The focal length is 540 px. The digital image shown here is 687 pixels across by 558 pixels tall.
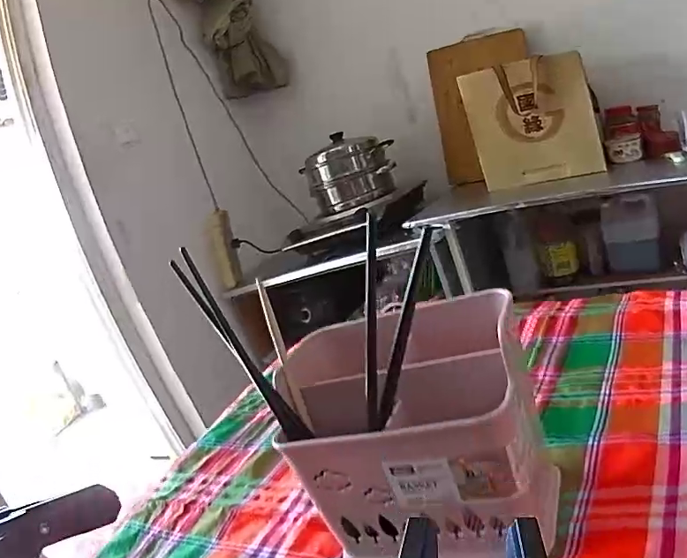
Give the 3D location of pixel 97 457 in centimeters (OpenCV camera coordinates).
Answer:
(-146.6, 92.3, 280.3)

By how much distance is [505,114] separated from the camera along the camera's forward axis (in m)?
1.277

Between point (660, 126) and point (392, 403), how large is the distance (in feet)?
4.595

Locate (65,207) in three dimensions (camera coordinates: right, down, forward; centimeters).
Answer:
(-78.3, -23.3, 138.0)

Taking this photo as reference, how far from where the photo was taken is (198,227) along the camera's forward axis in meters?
1.627

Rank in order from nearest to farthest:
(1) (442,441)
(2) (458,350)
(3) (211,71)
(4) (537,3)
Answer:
(1) (442,441) → (2) (458,350) → (4) (537,3) → (3) (211,71)

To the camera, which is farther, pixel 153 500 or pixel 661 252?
pixel 661 252

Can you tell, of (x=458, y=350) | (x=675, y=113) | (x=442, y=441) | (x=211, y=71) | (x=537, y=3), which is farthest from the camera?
(x=211, y=71)

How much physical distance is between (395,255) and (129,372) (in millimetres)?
848

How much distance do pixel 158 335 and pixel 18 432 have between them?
2.491 m

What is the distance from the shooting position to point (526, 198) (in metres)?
1.162

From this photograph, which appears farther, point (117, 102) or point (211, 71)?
point (211, 71)

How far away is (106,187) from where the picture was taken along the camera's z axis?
141.1cm

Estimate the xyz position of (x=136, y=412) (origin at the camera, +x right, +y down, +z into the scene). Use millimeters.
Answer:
(-680, 388, 1628)

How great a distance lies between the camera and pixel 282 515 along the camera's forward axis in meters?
0.421

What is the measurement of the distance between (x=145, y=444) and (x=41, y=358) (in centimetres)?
162.7

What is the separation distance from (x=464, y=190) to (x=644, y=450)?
49.89 inches

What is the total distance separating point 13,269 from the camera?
238.3 centimetres

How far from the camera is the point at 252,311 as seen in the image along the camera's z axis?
1725 millimetres

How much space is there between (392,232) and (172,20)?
3.463 ft

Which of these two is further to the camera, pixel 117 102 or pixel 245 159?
pixel 245 159

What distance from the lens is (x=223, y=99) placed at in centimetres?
176.3

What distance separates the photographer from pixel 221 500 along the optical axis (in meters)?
0.484
